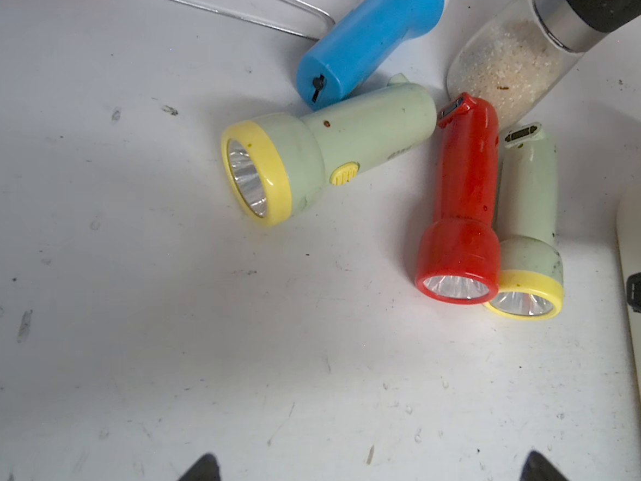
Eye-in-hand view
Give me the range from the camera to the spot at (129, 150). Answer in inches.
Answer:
about 7.5 in
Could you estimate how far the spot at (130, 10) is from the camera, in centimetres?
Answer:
about 21.1 cm
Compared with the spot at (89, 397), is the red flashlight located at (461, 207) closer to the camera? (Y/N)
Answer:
N
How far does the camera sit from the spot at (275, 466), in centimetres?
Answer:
about 16.7 cm
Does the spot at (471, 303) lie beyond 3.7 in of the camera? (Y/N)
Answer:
Y
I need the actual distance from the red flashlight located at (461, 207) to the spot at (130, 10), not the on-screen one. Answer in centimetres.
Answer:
about 19.8 cm
